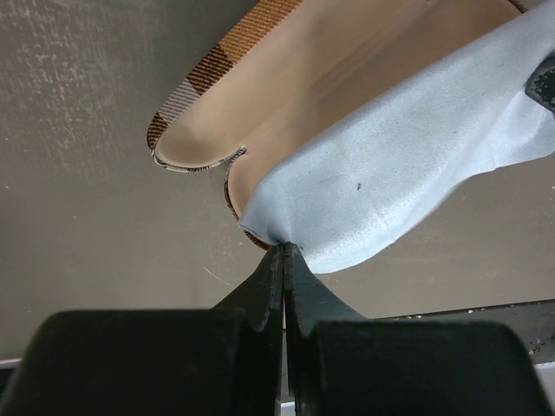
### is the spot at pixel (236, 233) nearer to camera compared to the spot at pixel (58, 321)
Nope

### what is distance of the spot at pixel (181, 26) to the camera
About 15.0 centimeters

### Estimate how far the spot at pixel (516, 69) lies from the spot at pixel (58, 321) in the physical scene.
About 14.8 centimeters

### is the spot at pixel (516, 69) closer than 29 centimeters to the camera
Yep

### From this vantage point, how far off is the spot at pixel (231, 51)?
About 11.5 centimeters

